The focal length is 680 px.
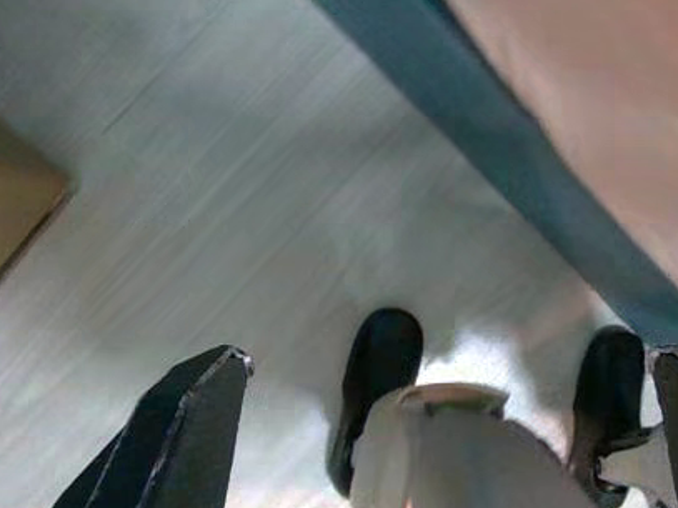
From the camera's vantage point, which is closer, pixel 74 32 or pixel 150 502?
pixel 150 502

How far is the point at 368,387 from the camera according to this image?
0.603 metres

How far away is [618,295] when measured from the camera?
1.985 ft

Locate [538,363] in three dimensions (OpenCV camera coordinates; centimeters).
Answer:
(20.1, 11.0, 65.6)

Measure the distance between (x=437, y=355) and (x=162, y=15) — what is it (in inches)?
16.08

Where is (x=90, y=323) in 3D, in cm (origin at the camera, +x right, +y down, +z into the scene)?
(-23.0, 6.6, 64.8)

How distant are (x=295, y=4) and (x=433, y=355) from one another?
0.359m

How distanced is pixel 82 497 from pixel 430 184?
0.595 metres

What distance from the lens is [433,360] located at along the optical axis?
0.652m

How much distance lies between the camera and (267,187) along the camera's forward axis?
25.62 inches

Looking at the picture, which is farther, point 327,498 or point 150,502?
point 327,498

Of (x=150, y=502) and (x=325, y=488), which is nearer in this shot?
(x=150, y=502)

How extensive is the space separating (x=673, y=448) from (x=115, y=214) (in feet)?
1.994

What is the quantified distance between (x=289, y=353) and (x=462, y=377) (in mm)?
171

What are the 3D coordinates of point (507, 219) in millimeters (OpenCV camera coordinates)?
(166, -35, 652)

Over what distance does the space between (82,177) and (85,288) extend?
0.103 m

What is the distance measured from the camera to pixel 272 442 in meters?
0.652

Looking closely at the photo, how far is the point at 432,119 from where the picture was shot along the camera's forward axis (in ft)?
2.117

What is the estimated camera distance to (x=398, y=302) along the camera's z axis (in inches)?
25.60

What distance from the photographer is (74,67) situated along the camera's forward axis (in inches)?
25.31

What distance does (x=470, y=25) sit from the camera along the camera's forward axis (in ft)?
1.347
